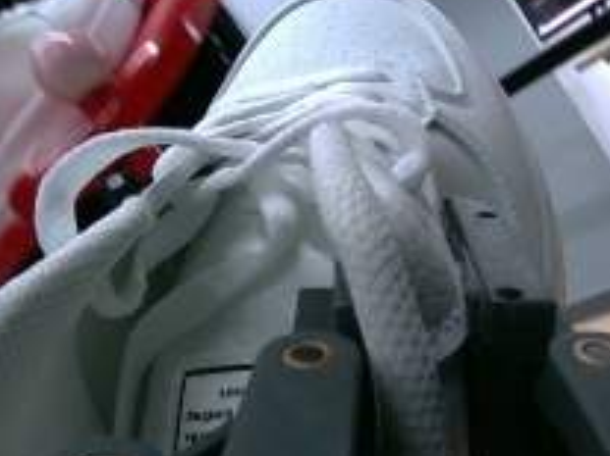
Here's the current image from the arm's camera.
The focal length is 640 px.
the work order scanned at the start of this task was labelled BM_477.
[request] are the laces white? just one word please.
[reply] yes
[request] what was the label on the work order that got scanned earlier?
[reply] the work order was labelled BM_477.
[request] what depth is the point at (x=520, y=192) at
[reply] Approx. 146 millimetres.
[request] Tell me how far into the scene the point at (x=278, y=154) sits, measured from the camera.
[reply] Approx. 132 millimetres.
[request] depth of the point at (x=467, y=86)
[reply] Approx. 164 millimetres.
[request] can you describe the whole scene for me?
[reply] a white shoe with loosely tied white laces fills most of the view, and dark gripper parts reach in from the bottom. there's a label with dark text inside the shoe. behind it on the left is something shiny and red next to something pale pink.
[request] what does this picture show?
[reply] it's a close-up of a white lace-up shoe with dark gripper fingers in front of it.
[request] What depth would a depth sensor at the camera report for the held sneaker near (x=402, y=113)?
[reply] Approx. 124 millimetres.
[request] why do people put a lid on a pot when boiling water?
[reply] a lid traps the heat so the water boils faster.
